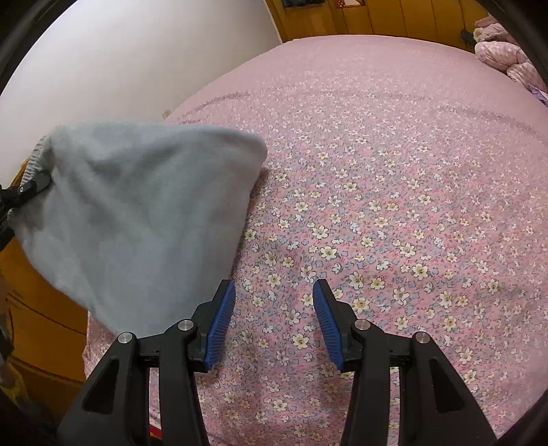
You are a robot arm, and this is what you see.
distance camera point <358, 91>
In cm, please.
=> 31
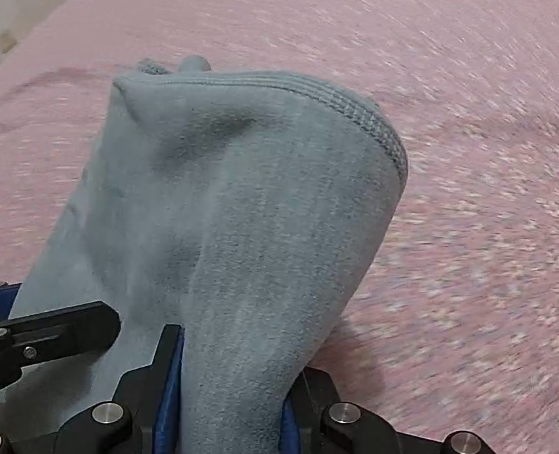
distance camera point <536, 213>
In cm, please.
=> 22
